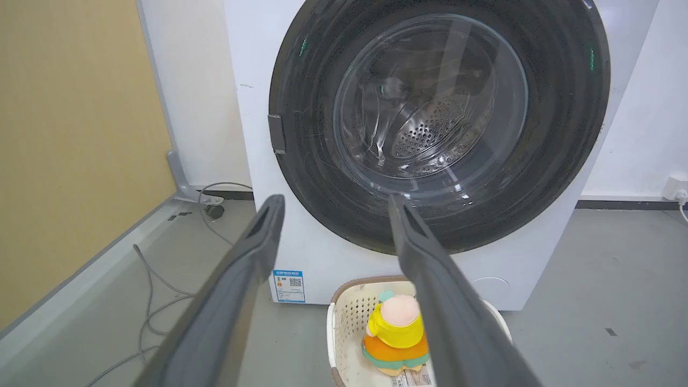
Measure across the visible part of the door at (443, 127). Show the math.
Physical span ≈ 48.7 cm
Edge pixels: (270, 127), (601, 127)
Span in pixels = 601 - 270 = 331 px
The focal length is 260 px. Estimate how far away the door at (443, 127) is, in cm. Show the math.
Distance = focal length · physical span / span in pixels = 260 · 48.7 / 331 = 38.3 cm
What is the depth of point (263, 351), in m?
0.579
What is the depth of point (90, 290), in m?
0.716
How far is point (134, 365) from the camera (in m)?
0.544
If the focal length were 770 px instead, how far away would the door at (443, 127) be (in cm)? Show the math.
Distance = focal length · physical span / span in pixels = 770 · 48.7 / 331 = 113.3 cm
